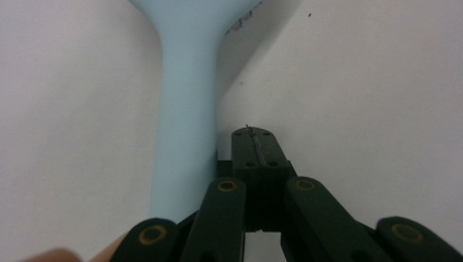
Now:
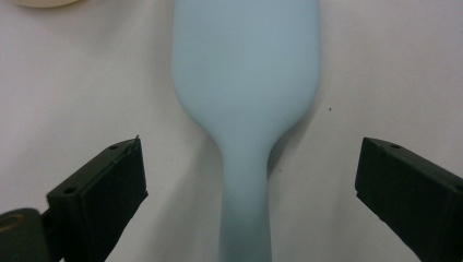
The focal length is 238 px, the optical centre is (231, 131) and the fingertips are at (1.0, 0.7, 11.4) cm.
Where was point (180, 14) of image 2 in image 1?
out of view
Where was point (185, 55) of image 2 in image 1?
out of view
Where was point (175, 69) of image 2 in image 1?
out of view
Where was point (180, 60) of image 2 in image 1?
out of view
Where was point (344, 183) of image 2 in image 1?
[316, 103]
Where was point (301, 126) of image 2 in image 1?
[271, 32]
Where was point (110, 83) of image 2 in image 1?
out of view
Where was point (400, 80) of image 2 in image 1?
out of view
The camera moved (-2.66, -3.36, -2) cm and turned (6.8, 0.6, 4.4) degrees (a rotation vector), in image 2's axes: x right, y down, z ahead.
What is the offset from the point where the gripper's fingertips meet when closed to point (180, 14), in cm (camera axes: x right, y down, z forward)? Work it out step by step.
In image 1: out of view, so can't triangulate
Depth ~ 11.2 cm
Right of the camera = (x - centre x) * depth / focal length = (180 - 231) * 11.2 / 238 = -2.4 cm
Down from the camera = (y - centre y) * depth / focal length = (14 - 131) * 11.2 / 238 = -5.5 cm
From the fingertips = (right, down, depth) - fingertips = (-2.4, -5.5, 11.2) - (1.0, 0.7, 11.4) = (-3.4, -6.2, -0.2) cm
Between the fingers? no
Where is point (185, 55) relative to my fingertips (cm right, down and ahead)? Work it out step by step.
In image 1: out of view, so can't triangulate
Depth ~ 10.4 cm
Right of the camera = (x - centre x) * depth / focal length = (185 - 231) * 10.4 / 238 = -2.0 cm
Down from the camera = (y - centre y) * depth / focal length = (55 - 131) * 10.4 / 238 = -3.3 cm
From the fingertips = (right, down, depth) - fingertips = (-2.0, -3.3, 10.4) - (1.0, 0.7, 11.4) = (-3.0, -4.0, -1.0) cm
Between the fingers? no
